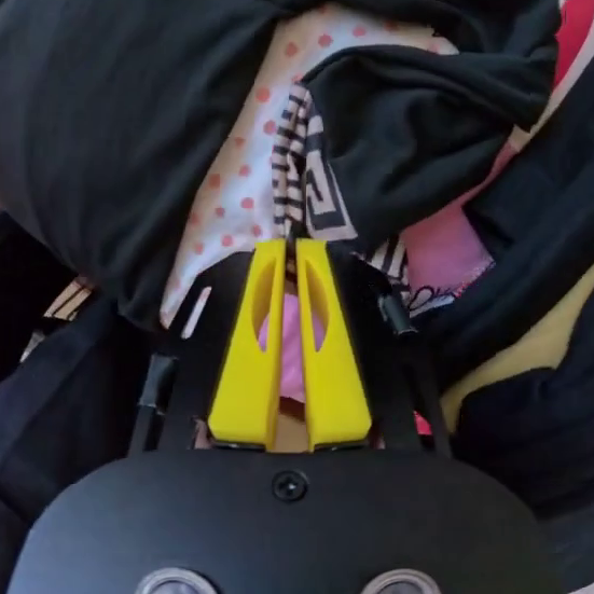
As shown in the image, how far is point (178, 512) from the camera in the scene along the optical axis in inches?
1.72

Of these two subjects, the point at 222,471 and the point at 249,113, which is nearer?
the point at 222,471

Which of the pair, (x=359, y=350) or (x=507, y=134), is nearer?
(x=359, y=350)

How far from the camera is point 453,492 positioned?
0.047 metres

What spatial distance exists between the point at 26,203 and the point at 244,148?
205mm

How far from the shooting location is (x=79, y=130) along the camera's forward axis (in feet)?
0.508

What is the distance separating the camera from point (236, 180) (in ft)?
0.555

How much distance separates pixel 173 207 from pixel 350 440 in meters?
0.169

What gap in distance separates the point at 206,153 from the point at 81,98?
0.349 feet

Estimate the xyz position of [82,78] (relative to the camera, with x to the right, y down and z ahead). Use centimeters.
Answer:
(-14.8, -14.4, 13.7)

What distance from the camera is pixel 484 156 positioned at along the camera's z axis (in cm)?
12.1

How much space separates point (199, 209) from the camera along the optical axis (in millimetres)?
182

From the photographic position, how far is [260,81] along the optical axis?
0.472ft

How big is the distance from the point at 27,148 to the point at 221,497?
0.912 feet

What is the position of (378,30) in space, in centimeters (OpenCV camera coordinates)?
(4.8, -14.4, 12.1)

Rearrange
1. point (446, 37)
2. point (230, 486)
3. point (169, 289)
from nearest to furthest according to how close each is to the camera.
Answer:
point (230, 486) → point (446, 37) → point (169, 289)

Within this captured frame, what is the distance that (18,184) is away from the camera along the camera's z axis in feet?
0.584

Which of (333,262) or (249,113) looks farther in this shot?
(249,113)

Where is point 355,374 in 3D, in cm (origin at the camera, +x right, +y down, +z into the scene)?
(1.5, 2.0, 7.4)

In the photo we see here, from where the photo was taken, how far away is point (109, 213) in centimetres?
18.2

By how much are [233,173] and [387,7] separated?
0.435 feet

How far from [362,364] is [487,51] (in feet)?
0.587

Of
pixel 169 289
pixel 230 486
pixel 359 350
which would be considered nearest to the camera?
pixel 230 486
